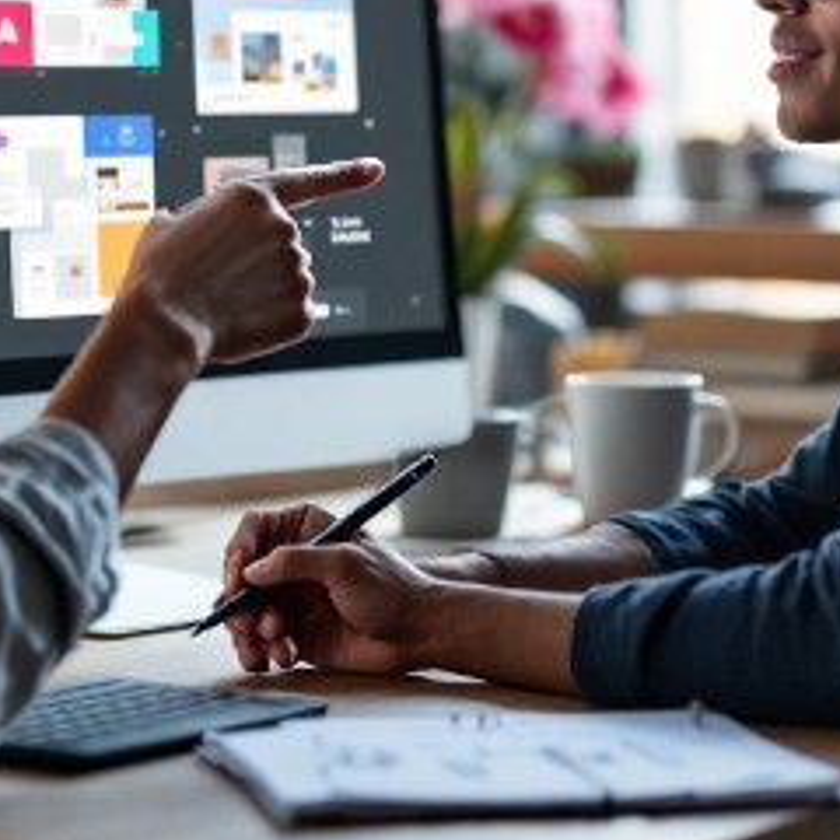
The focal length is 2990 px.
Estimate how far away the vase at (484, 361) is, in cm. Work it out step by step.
Edges: (481, 295), (481, 413)
Actual size across the view ≈ 9.9 cm
Size in the image = 413 - 295 = 118 px
Distance = focal length * actual size / size in the image = 2990 * 9.9 / 118 = 250.9 cm
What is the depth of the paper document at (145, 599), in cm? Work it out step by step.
Edges: (87, 633), (219, 584)
Actual size across the view ≈ 8.2 cm
Size in the image = sqrt((219 - 87)^2 + (633 - 584)^2) = 141 px
Distance = focal length * actual size / size in the image = 2990 * 8.2 / 141 = 173.9 cm
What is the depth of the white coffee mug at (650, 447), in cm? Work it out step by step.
Edges: (535, 446), (740, 446)
Actual size across the view ≈ 14.2 cm
Size in the image = 740 - 535 = 205 px
Distance = focal length * actual size / size in the image = 2990 * 14.2 / 205 = 207.1 cm
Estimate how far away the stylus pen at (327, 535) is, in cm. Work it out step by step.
Edges: (196, 635), (438, 459)
Actual size across the view ≈ 15.7 cm
Size in the image = sqrt((438 - 196)^2 + (635 - 459)^2) = 299 px
Distance = focal length * actual size / size in the image = 2990 * 15.7 / 299 = 157.0 cm
